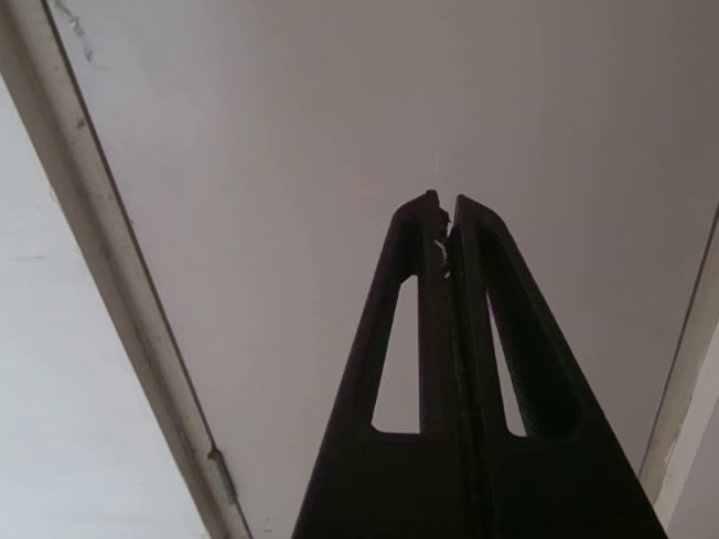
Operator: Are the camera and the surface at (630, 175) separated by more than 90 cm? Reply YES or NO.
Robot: NO.
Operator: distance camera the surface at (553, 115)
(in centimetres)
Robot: 54.7 cm.
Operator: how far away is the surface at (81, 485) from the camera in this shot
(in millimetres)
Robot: 832 mm.
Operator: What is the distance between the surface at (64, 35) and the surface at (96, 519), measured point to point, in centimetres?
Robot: 61.5 cm.
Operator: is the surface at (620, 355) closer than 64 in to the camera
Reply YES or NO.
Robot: YES.
